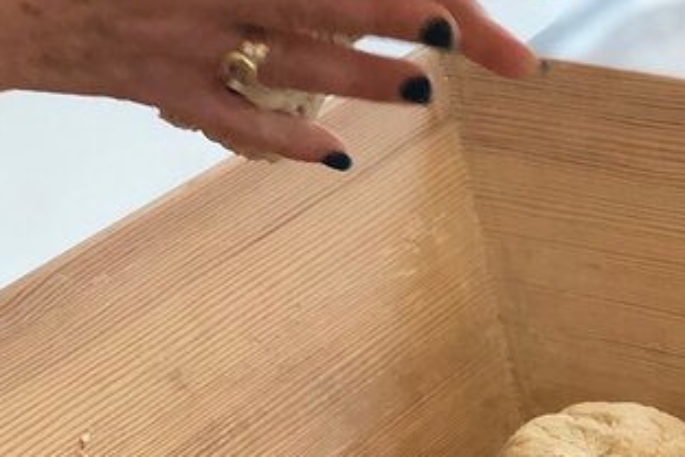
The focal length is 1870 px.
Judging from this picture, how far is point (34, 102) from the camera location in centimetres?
178

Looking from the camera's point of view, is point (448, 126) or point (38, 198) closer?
point (448, 126)

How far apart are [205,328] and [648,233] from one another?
0.27m

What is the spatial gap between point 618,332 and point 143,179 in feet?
3.11

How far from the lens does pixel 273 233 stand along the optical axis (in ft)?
3.43

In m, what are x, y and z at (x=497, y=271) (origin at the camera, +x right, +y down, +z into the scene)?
(0.09, 0.03, 1.14)

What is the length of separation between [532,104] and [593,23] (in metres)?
1.72

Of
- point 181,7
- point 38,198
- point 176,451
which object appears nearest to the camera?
point 181,7

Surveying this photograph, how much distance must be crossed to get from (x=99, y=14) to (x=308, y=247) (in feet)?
1.39

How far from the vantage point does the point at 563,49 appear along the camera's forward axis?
272cm

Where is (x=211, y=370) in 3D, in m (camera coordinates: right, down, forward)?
(-0.07, 0.08, 1.00)

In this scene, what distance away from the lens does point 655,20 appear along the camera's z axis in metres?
2.77

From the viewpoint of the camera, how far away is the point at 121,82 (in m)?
0.67

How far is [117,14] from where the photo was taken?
2.13 ft

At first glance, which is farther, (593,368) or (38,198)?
(38,198)

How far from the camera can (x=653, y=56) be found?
8.69 feet

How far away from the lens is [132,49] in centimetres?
66

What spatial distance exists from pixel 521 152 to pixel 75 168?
842 mm

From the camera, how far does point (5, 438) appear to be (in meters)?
0.92

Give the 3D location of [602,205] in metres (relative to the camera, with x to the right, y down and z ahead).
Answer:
(0.15, -0.01, 1.10)

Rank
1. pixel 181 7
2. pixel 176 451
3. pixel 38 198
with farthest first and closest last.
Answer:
pixel 38 198 > pixel 176 451 > pixel 181 7

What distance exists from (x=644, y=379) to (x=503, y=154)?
155 millimetres
